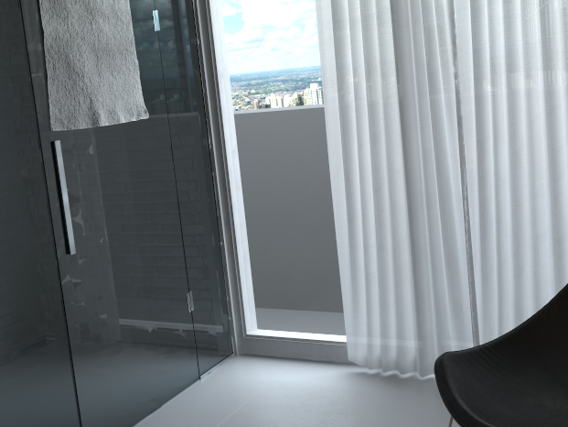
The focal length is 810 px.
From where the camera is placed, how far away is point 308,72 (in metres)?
3.81

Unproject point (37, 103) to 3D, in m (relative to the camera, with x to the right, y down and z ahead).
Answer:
(-0.92, -0.41, 2.97)

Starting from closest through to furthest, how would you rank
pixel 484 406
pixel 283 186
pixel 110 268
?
pixel 484 406 → pixel 110 268 → pixel 283 186

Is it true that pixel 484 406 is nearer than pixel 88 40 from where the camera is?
Yes

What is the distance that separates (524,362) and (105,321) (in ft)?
5.38

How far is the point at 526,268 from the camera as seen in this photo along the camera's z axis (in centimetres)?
343

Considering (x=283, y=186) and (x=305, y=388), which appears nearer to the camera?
(x=305, y=388)

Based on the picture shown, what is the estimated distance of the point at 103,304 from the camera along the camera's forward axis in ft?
10.9

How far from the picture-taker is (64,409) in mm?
3211

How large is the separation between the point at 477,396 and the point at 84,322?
153 cm

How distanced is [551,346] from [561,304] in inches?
6.0

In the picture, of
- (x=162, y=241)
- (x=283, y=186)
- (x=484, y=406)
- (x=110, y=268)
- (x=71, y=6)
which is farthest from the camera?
(x=283, y=186)

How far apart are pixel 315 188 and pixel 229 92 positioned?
0.65 metres

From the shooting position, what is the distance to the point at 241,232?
164 inches

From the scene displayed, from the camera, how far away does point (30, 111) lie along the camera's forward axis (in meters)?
2.98

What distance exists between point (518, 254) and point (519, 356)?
2.24 ft

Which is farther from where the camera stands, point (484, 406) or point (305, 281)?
point (305, 281)

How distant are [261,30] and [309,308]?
1388 mm

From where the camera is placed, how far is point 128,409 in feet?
11.3

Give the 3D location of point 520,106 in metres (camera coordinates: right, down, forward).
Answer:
(0.96, -0.43, 3.30)

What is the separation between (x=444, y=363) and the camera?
2677 millimetres

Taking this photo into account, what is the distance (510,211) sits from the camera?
3.40 metres

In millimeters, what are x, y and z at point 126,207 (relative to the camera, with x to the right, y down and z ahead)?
(-676, -26, 3444)
